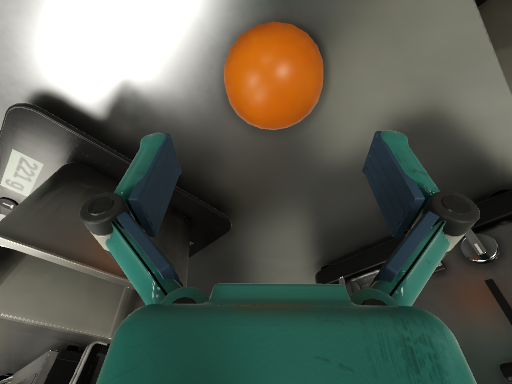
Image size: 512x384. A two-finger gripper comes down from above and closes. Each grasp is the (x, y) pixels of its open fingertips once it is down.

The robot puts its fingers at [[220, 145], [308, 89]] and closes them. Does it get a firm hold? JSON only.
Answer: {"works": false, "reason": "finger_hits_object"}

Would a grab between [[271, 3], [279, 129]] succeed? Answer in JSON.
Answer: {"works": true}

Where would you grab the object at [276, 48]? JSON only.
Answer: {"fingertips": [[211, 83], [338, 69]]}

